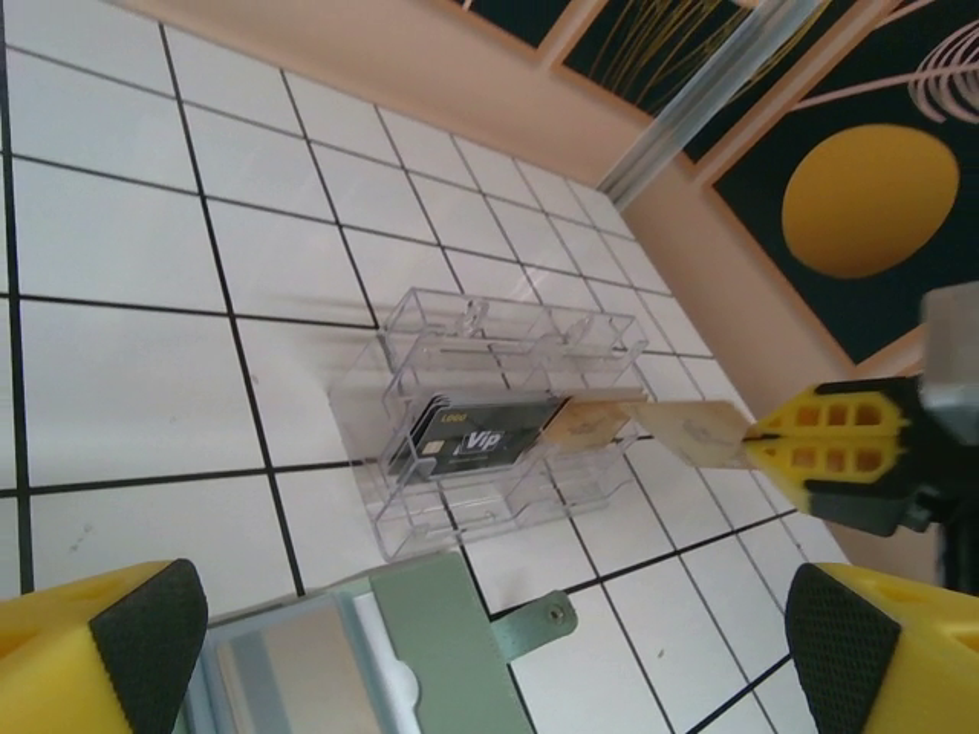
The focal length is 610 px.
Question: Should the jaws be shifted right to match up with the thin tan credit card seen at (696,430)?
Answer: yes

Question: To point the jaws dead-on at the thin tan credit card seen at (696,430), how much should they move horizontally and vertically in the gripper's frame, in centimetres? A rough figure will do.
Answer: 10 right, 8 down

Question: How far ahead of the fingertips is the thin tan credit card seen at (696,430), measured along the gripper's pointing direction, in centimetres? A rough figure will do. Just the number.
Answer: 18

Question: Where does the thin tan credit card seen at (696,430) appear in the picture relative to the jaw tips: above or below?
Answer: above

